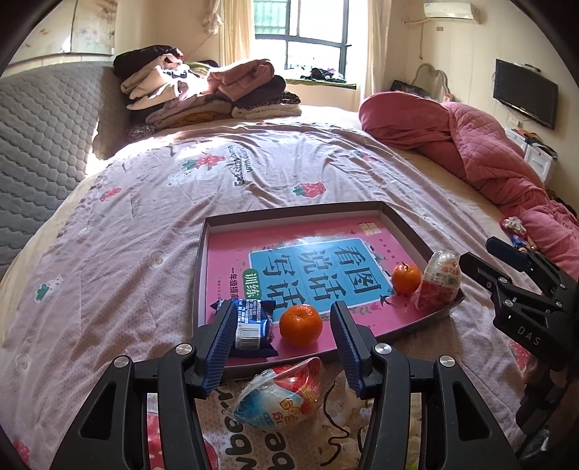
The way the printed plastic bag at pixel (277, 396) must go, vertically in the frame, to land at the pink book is up.
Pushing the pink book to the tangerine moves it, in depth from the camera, closer
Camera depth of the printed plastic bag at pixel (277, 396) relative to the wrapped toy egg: closer.
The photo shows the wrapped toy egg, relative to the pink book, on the right.
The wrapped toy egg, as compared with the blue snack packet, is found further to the right in the image.
